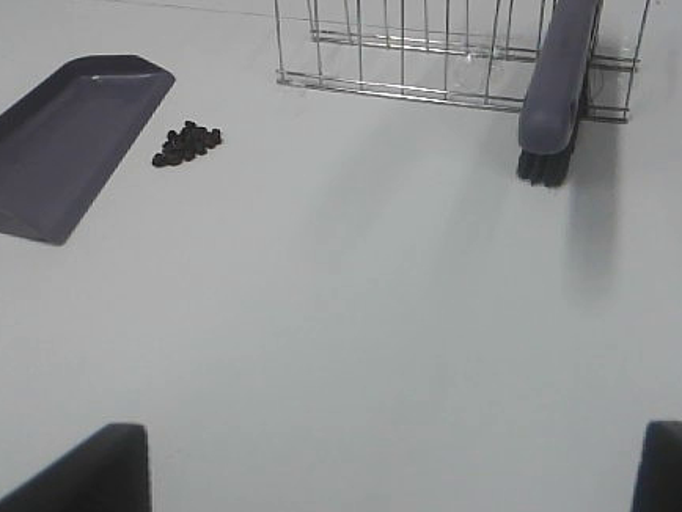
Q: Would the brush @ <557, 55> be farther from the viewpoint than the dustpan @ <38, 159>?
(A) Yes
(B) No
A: B
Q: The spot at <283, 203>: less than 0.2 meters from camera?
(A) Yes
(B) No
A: B
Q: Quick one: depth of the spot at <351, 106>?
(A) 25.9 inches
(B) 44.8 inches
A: A
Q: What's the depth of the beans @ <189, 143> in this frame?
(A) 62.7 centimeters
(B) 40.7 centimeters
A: A
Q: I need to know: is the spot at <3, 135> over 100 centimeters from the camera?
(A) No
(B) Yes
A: A
